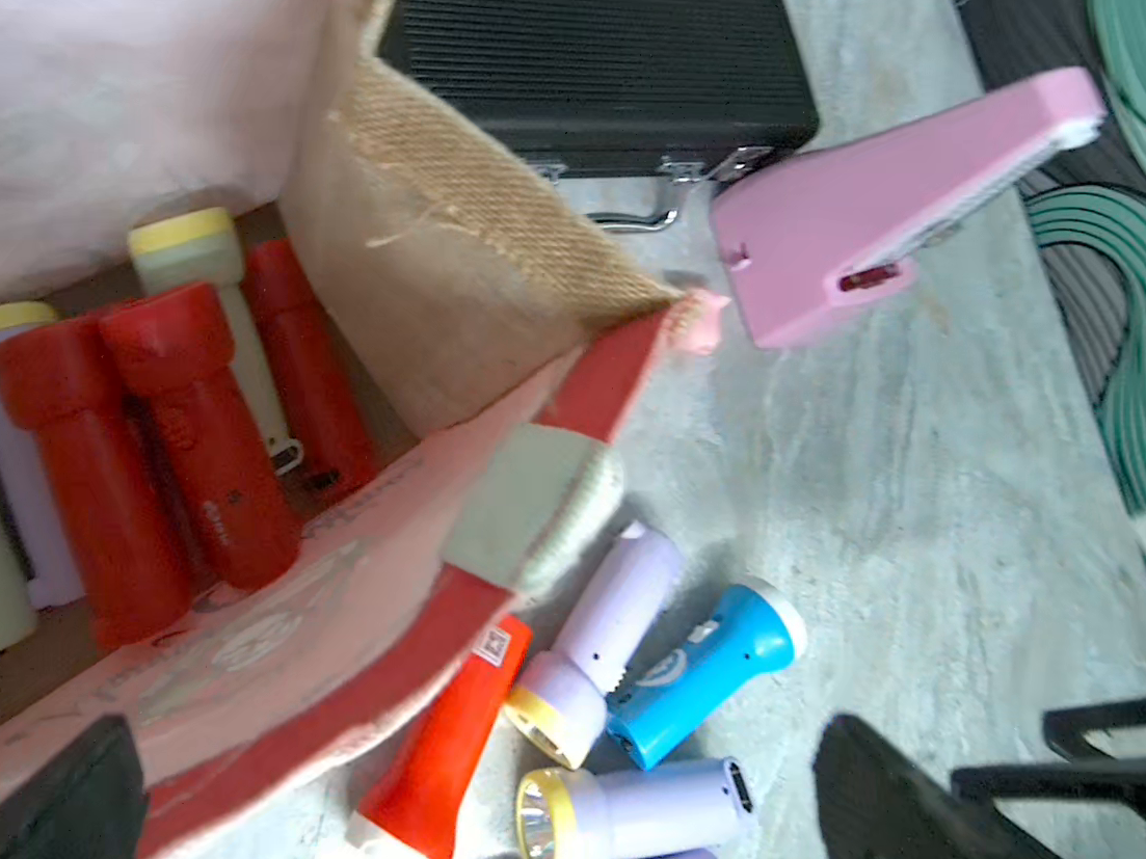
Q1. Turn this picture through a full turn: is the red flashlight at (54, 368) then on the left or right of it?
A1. Left

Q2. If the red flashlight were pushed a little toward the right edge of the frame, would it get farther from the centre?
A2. No

